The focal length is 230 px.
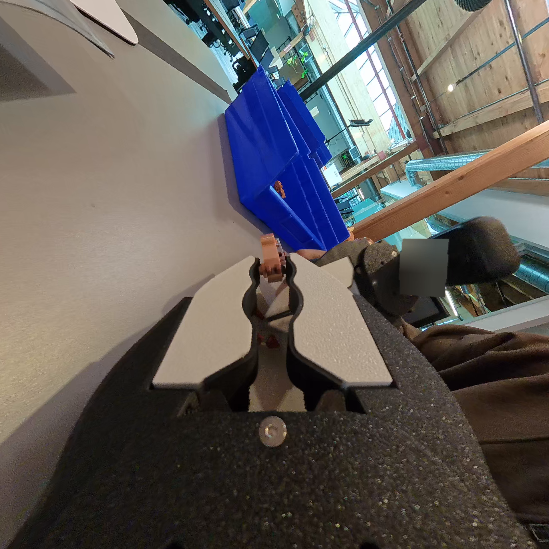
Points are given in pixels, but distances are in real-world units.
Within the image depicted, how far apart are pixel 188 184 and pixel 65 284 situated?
0.161 metres

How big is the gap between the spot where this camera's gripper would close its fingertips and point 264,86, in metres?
0.378

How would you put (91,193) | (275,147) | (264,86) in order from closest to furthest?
(91,193)
(275,147)
(264,86)

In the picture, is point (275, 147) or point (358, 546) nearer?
point (358, 546)

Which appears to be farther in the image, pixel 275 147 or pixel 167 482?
pixel 275 147

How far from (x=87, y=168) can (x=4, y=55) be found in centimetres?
7.0

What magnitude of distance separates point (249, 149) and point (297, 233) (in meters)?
0.147

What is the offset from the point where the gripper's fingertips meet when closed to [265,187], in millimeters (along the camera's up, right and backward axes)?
(100, -10, -147)

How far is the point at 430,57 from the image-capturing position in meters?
3.605

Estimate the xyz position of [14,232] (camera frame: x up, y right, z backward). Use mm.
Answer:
(18, -113, -100)

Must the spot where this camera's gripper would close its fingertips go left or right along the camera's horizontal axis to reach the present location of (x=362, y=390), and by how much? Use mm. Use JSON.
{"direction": "right", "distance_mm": 24}

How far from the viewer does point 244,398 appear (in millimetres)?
170

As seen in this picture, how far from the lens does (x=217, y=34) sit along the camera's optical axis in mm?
2105

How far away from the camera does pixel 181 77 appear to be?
0.349 metres

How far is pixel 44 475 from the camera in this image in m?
0.079

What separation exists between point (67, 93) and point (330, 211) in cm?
41.1

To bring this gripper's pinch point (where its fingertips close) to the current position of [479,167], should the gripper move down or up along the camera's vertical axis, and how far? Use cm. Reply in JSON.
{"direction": "up", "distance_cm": 67.6}

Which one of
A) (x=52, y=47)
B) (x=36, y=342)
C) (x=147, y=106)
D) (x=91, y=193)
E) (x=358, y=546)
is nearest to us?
(x=358, y=546)

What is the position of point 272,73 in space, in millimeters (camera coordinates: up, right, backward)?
(4231, -51, -4851)

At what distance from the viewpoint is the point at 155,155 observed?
0.685 ft

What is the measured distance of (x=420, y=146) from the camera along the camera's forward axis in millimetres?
4730

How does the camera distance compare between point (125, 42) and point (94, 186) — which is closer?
point (94, 186)

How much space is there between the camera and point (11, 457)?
0.074 meters

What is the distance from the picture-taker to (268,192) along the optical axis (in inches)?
11.70

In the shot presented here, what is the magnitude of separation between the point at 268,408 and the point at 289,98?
3.427 ft

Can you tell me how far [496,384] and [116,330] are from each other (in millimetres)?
398

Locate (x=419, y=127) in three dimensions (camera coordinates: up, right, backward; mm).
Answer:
(2956, 2910, -4637)
